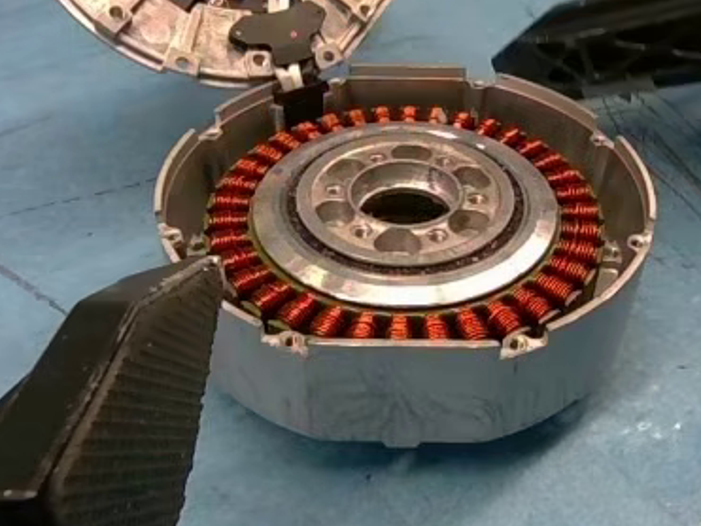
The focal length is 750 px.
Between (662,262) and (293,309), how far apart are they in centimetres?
9.7

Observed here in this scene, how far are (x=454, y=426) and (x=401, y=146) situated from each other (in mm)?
64

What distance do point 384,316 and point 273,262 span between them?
24mm

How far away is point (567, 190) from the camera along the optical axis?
15.0cm

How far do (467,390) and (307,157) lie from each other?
0.211 feet

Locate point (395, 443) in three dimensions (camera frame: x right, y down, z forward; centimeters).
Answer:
(0.8, 3.1, 12.8)

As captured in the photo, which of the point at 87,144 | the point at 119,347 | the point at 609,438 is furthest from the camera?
the point at 87,144

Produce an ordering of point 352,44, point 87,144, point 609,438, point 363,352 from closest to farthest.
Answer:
point 363,352 < point 609,438 < point 352,44 < point 87,144

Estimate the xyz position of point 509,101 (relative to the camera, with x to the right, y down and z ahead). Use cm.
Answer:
(3.7, -3.8, 16.9)

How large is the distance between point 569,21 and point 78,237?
0.471 feet

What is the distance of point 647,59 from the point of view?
19.6 cm

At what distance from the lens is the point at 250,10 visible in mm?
177

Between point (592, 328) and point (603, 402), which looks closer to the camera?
point (592, 328)

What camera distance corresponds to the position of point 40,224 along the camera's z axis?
0.619 feet

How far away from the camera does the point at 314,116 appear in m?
0.176

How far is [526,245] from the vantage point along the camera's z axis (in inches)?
5.44

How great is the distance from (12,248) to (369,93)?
92mm

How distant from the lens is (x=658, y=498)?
12.8cm

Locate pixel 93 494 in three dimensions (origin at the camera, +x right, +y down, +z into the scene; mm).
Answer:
(-22, 20, 68)

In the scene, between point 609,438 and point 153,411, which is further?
point 609,438

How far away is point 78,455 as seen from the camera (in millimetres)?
65

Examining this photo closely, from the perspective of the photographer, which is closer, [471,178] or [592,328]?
[592,328]

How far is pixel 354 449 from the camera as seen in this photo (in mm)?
138
